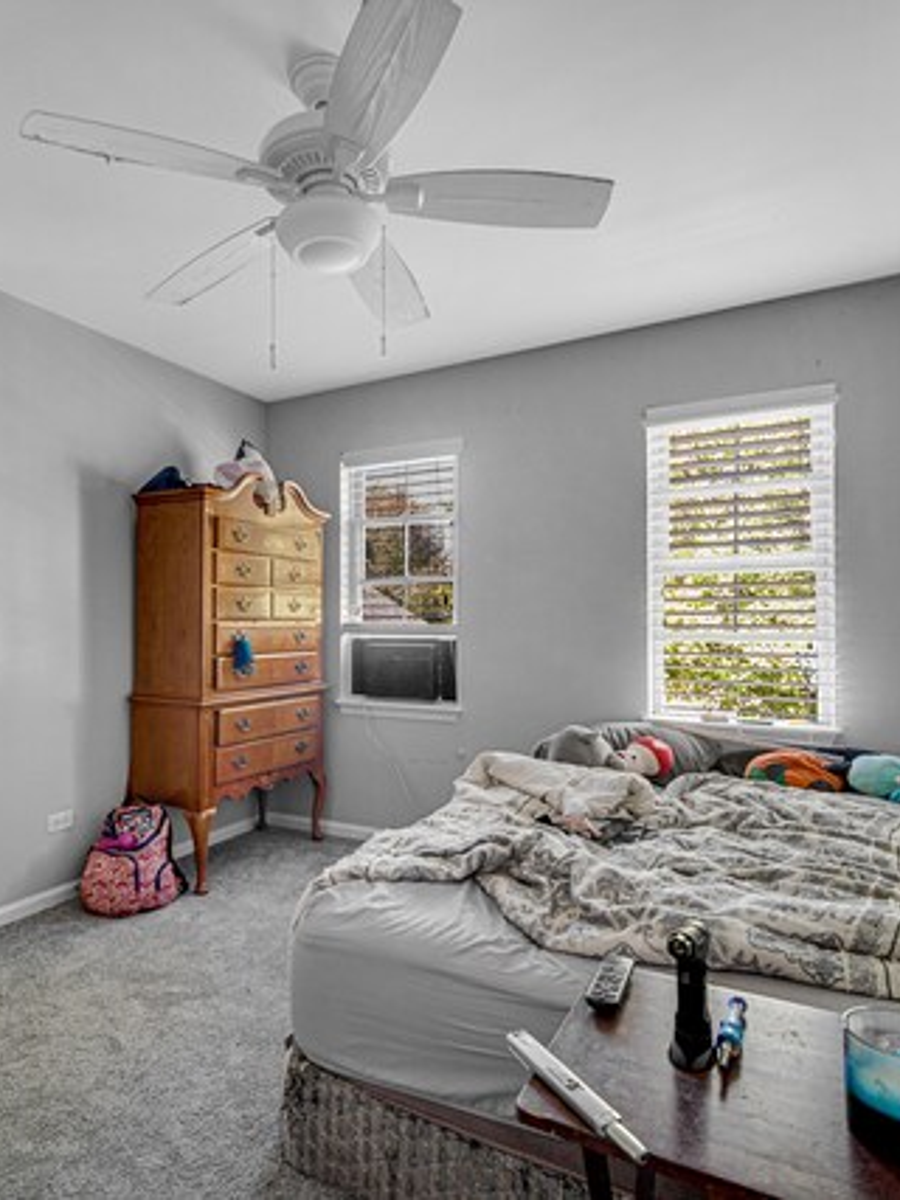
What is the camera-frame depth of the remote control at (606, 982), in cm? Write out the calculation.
Opposite edges: (626, 953), (597, 1011)
Physical size parallel to the image plane: about 10.3 cm
Size in the image = sqrt((626 - 597)^2 + (1011 - 953)^2) = 65 px
Focal length: about 740 px
Distance from the camera = focal length * physical size / size in the image = 740 * 10.3 / 65 = 117.3 cm
